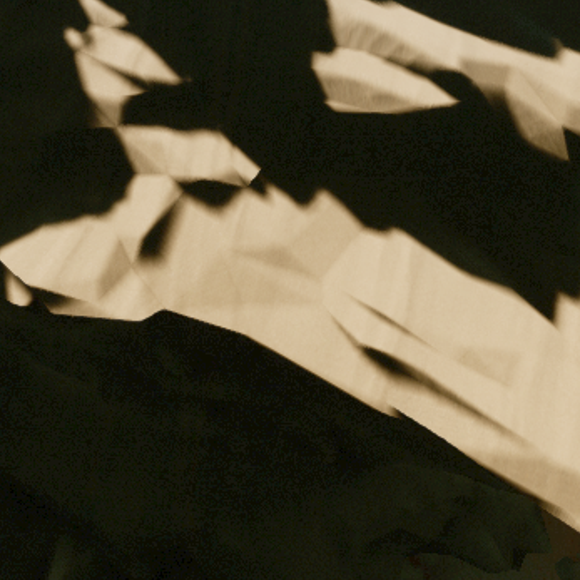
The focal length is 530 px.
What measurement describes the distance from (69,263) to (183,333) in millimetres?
1834

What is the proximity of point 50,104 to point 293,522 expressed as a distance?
8524 millimetres

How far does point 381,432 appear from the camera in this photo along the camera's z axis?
857 cm

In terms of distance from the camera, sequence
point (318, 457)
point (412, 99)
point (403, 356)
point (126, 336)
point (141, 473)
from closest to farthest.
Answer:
point (412, 99), point (403, 356), point (126, 336), point (318, 457), point (141, 473)

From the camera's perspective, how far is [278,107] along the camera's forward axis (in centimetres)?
806

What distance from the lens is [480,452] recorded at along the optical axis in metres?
7.19

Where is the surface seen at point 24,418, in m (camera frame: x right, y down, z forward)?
(-4.85, 2.26, 11.68)

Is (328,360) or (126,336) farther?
(126,336)

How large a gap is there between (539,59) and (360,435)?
6903mm

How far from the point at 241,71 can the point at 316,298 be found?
12.5ft

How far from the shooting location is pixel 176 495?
11467mm

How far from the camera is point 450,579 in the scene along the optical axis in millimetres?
20893

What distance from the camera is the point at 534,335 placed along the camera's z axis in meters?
7.31

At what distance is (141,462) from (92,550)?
1.77 m

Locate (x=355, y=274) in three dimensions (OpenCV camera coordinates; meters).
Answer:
(0.98, -0.25, 7.80)

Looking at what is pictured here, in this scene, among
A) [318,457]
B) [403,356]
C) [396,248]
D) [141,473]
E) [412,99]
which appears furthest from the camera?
[141,473]

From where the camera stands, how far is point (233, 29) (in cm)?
822

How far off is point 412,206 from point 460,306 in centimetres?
177

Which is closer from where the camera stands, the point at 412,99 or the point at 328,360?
the point at 412,99

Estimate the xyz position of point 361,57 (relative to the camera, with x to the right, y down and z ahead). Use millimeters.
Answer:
(1003, -3281, 7075)

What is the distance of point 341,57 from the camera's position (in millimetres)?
7197

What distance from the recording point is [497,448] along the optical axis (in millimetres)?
7091

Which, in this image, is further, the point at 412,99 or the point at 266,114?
the point at 266,114
